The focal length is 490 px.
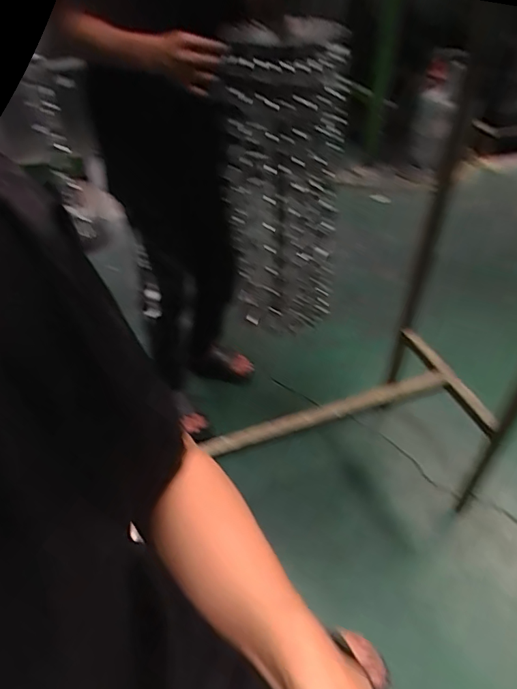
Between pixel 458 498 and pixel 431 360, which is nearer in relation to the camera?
pixel 431 360

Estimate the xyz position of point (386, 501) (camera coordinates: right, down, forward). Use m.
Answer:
(0.320, 0.392, 1.233)

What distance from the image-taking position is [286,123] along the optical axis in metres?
0.834

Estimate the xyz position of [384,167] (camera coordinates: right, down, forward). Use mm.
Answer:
(602, -847, 2358)

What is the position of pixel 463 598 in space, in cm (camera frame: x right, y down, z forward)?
(50.7, 62.8, 121.8)

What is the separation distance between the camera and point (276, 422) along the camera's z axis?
1066mm

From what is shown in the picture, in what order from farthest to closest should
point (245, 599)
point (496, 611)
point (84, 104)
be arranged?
point (496, 611) > point (84, 104) > point (245, 599)

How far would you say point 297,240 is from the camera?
1.011 meters

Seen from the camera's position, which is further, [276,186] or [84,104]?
[84,104]

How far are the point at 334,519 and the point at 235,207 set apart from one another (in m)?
0.762

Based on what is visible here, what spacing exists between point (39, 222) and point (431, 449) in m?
1.356

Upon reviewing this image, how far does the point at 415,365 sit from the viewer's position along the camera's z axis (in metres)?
1.726

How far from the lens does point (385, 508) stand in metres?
1.218

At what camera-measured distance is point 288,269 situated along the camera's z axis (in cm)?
104.5

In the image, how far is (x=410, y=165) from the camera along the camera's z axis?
2.325 m

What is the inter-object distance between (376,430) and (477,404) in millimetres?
396

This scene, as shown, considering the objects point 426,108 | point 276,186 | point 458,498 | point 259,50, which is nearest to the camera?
point 259,50

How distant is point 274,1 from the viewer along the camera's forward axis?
2.558 feet

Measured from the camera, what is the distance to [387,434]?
4.763 ft

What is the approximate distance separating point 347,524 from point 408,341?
47.4cm

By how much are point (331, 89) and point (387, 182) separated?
174.6cm

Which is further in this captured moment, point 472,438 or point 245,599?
point 472,438

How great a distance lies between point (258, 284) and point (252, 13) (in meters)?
0.491
